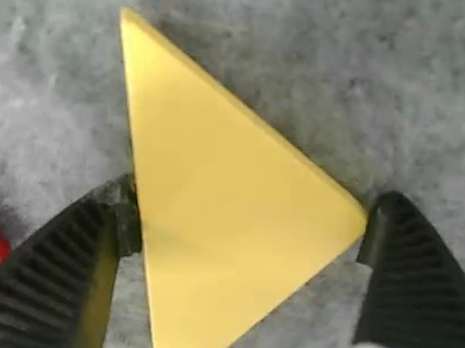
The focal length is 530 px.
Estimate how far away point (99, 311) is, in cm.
9.5
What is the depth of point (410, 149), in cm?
10.9
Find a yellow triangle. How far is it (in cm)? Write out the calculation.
Location: (242, 219)
Endpoints: (139, 199), (332, 179)
Apparent span = sqrt((332 - 139)^2 + (199 - 179)^2) = 194 px
Actual span ≈ 3.9 cm
Depth = focal length * actual span / apparent span = 530 * 3.9 / 194 = 10.7 cm
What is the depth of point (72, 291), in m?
0.09
